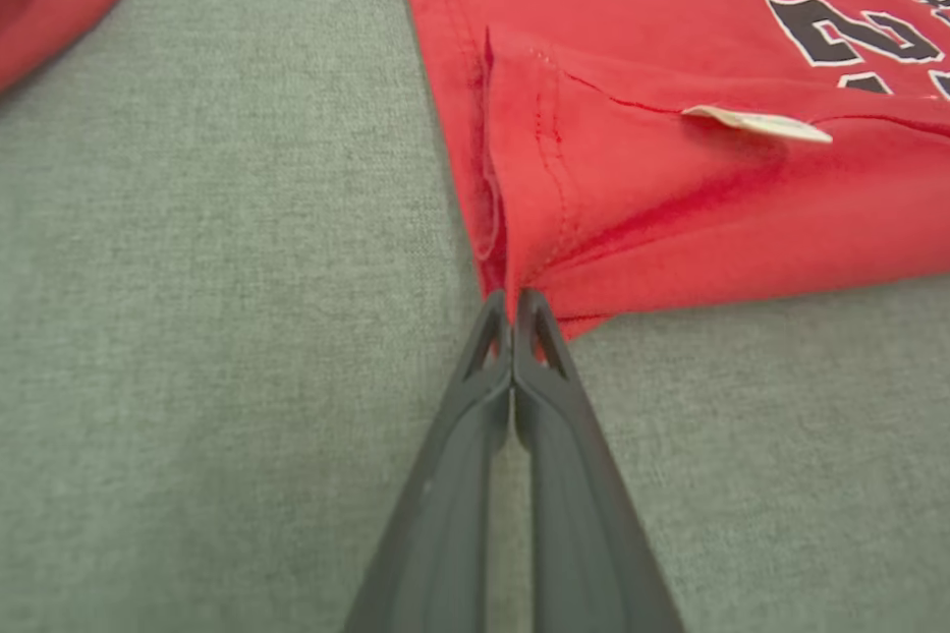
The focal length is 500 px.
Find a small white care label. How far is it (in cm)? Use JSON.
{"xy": [763, 123], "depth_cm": 14.8}
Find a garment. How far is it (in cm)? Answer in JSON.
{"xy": [613, 11], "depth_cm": 17.8}
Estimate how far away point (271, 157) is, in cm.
12.4
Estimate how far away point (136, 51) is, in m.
0.135
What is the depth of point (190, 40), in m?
0.140
